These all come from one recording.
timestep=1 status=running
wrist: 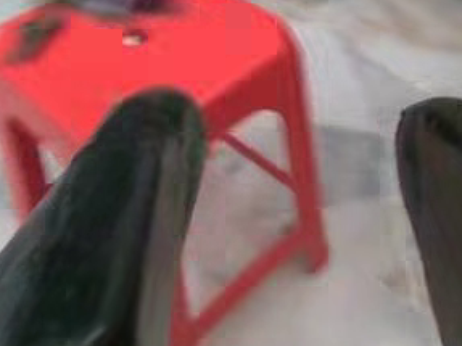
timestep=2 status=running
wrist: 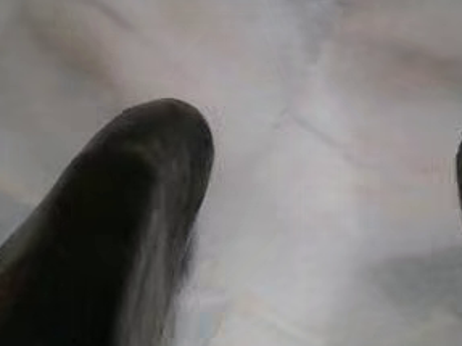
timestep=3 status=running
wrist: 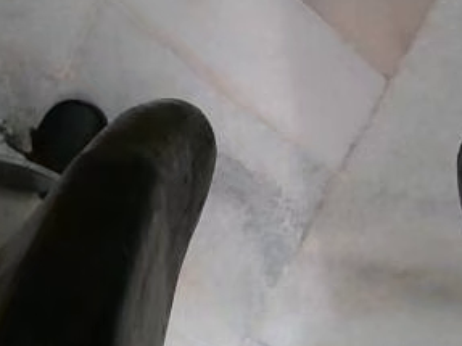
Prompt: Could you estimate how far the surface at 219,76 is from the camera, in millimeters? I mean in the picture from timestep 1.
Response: 605

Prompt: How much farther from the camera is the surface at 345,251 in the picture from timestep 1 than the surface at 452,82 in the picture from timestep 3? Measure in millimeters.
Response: 235

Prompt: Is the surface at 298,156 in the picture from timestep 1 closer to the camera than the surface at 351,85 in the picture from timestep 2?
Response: no

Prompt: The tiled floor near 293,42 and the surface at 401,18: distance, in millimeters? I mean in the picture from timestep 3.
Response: 116

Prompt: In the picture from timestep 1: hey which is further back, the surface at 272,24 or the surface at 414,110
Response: surface at 272,24

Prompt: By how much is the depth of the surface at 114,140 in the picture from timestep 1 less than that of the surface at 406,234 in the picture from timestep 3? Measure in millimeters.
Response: 594

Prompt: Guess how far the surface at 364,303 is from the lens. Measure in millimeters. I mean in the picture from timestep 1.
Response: 852

